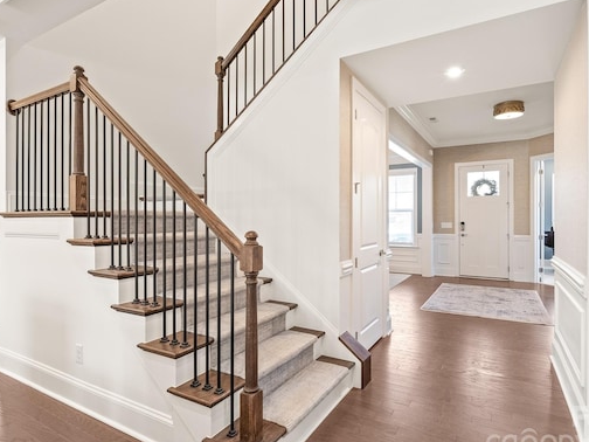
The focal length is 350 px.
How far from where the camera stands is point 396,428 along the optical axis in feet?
6.86

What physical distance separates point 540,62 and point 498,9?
0.87 meters

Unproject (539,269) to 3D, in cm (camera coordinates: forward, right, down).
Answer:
(660, 483, 96)

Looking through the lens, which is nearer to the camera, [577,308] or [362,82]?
[577,308]

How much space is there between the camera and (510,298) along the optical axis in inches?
204

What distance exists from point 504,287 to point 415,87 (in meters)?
4.55

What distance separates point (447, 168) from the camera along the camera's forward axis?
732 centimetres

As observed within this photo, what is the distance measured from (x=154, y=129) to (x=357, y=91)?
2.59m

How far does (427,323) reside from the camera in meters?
4.13

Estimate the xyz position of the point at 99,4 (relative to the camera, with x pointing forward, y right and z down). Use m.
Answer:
(3.62, -1.89, -2.12)

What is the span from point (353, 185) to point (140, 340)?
191 centimetres

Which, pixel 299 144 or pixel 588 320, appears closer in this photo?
pixel 588 320

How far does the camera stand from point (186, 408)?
6.21ft

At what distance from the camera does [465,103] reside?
191 inches

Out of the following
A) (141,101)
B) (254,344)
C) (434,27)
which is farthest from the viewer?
(141,101)

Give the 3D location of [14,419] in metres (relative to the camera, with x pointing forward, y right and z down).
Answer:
(2.37, -1.78, 1.27)

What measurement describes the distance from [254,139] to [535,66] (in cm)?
240

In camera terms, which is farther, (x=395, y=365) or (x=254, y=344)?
(x=395, y=365)

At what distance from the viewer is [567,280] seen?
2.39m

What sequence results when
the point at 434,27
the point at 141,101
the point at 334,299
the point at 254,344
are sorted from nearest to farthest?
the point at 254,344 → the point at 434,27 → the point at 334,299 → the point at 141,101

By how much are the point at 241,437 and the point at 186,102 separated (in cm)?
413

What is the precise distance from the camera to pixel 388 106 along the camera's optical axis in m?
3.76

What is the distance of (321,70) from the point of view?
2838 mm
